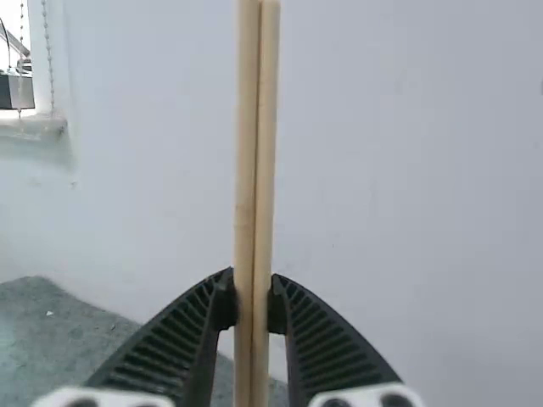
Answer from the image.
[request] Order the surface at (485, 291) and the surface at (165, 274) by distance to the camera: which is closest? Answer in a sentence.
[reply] Out of the surface at (485, 291) and the surface at (165, 274), closest to the camera is the surface at (485, 291).
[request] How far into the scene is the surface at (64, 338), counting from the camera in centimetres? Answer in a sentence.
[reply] Seen from the camera, the surface at (64, 338) lies at a depth of 55.0 cm.
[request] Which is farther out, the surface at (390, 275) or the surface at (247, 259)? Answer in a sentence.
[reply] Comparing the surface at (247, 259) and the surface at (390, 275), the more distant object is the surface at (390, 275).
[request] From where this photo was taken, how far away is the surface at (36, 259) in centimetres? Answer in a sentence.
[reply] The distance between the lens and the surface at (36, 259) is 68.1 cm.
